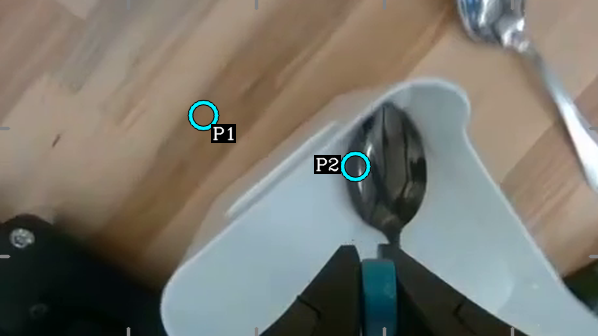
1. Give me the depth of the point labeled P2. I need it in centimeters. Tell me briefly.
Roughly 21.8 cm.
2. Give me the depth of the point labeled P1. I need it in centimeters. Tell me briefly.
About 21.6 cm from the camera.
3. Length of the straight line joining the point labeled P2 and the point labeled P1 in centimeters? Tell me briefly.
Looks like 8.0 cm.
